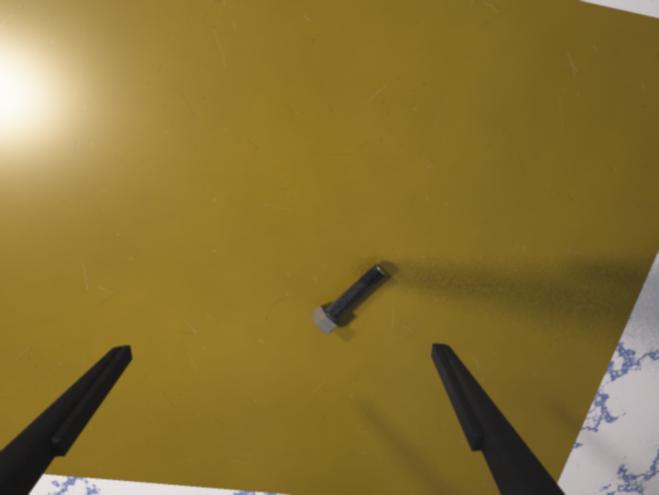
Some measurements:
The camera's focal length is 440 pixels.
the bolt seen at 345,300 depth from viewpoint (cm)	21.1
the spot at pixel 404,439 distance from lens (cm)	25.2
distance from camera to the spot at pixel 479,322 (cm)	22.9
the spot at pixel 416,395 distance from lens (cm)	24.2
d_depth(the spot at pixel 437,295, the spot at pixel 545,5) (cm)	4.1
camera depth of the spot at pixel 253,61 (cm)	18.2
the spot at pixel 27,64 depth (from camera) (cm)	17.8
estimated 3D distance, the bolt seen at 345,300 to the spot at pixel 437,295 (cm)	4.9
